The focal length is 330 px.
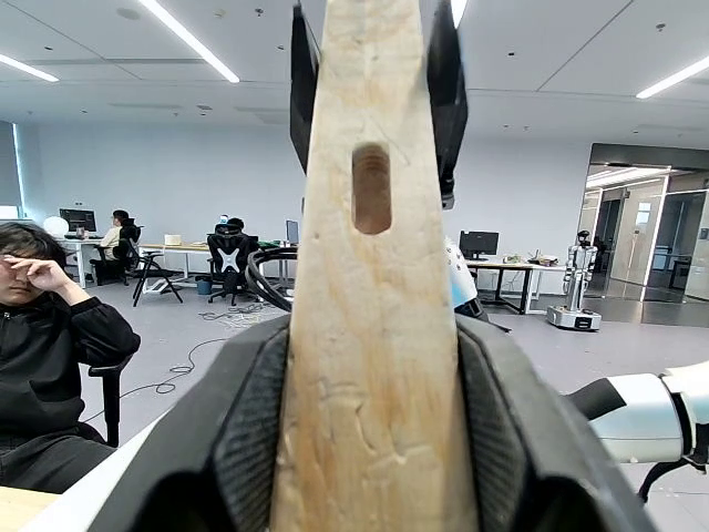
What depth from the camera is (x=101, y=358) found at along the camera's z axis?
1.004m

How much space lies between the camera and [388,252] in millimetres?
84

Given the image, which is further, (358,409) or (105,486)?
(105,486)

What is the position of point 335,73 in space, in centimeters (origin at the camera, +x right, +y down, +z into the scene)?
(-1.0, -7.0, 10.8)

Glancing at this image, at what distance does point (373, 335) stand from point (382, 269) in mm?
17

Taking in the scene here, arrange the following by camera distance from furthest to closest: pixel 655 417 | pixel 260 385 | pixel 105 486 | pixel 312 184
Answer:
1. pixel 105 486
2. pixel 655 417
3. pixel 312 184
4. pixel 260 385

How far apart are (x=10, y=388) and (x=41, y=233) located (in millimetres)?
451

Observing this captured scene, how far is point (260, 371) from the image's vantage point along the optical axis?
6.8cm

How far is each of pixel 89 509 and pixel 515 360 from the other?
2.060 ft

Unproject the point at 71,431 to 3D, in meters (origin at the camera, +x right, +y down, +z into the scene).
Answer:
(-0.824, 0.390, 0.934)

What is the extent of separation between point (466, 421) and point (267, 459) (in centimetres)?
4.3

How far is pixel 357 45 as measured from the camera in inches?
4.46

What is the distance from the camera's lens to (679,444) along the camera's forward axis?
0.269 m

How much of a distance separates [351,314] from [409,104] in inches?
2.67

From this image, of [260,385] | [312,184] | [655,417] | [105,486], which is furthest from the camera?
[105,486]

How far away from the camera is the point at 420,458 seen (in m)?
0.070

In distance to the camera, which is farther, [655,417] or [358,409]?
[655,417]

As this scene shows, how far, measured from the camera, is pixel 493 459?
0.061 m

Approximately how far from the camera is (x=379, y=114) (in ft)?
0.329

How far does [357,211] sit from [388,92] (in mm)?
41

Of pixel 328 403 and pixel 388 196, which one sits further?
pixel 388 196

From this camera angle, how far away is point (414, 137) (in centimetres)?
9.6

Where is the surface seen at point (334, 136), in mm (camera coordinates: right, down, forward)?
(-9, -45, 97)
